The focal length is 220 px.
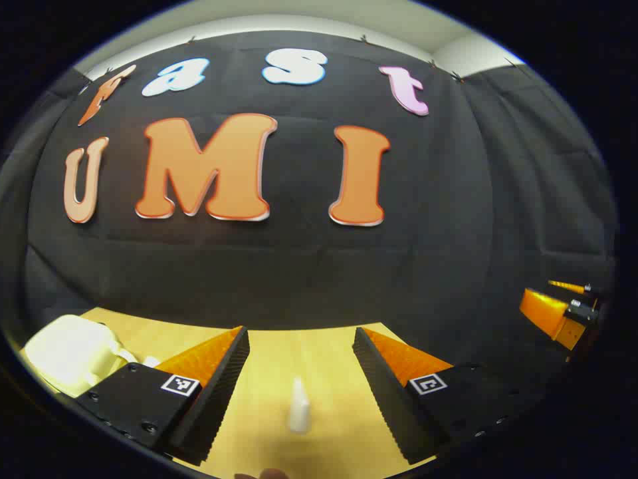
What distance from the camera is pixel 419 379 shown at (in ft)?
0.221

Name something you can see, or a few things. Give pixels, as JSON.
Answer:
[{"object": "wooden table", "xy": [268, 372]}, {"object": "small white skin care bottle", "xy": [299, 412]}, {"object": "pale cream suitcase", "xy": [72, 352]}]

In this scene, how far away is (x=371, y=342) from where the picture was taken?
118 mm

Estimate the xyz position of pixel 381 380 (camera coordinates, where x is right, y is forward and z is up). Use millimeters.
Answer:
(34, 83, -81)

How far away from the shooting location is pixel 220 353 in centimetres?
9.4

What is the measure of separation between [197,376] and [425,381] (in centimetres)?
10.3

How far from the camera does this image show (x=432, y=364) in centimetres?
8.3

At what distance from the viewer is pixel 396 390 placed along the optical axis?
6.6cm

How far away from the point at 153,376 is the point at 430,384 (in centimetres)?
11.7

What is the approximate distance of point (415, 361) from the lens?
90 millimetres

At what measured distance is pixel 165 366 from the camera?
67 millimetres

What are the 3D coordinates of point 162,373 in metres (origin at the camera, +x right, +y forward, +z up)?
(-0.067, 0.056, -0.067)

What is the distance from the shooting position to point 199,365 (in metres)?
0.077
